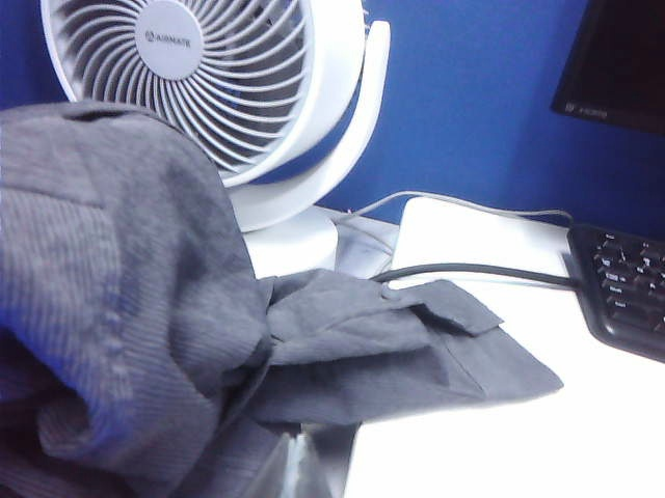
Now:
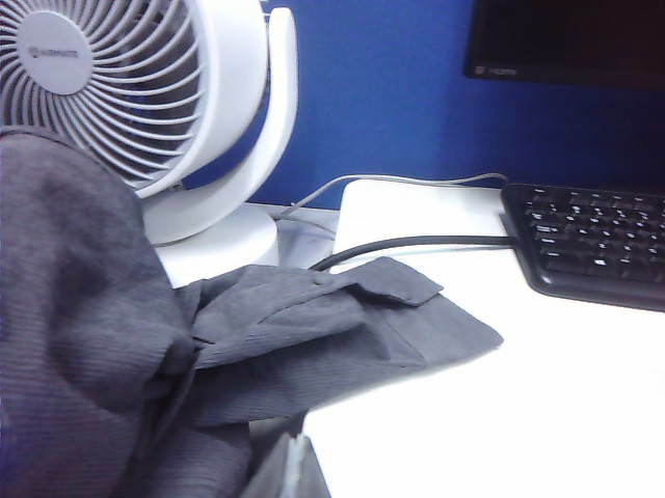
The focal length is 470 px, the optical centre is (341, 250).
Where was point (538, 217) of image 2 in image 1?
[607, 264]
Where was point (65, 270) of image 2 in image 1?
[182, 254]
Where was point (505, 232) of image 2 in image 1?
[568, 274]
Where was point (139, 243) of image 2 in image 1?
[235, 234]
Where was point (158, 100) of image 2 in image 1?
[256, 97]
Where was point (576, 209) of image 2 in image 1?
[646, 261]
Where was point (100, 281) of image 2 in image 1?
[201, 267]
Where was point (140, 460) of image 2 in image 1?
[209, 444]
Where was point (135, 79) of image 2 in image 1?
[238, 75]
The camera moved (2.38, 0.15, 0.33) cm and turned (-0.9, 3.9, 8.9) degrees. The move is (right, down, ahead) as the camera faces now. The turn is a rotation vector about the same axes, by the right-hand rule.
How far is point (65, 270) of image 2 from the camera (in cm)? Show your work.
Same point in image 1: (182, 254)
Lens distortion: small
With the camera's turn undone = (182, 254) rotated by (0.9, -3.9, -8.9) degrees = (148, 274)
Parallax in x = 148 - 65 = 83 px
Pixels from centre = 148 - 341 = -193 px
Depth = (focal length * move right - pixels from centre * move ahead) / parallax = (470 * 2.38 - (-193) * 0.33) / 83 = (1118.6 - (-63.69)) / 83 = 1182.29 / 83 = 14.2 cm
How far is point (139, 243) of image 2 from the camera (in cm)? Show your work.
Same point in image 1: (235, 234)
Lens distortion: small
With the camera's turn undone = (235, 234) rotated by (0.9, -3.9, -8.9) degrees = (199, 246)
Parallax in x = 199 - 139 = 60 px
Pixels from centre = 199 - 341 = -142 px
Depth = (focal length * move right - pixels from centre * move ahead) / parallax = (470 * 2.38 - (-142) * 0.33) / 60 = (1118.6 - (-46.86)) / 60 = 1165.46 / 60 = 19.4 cm
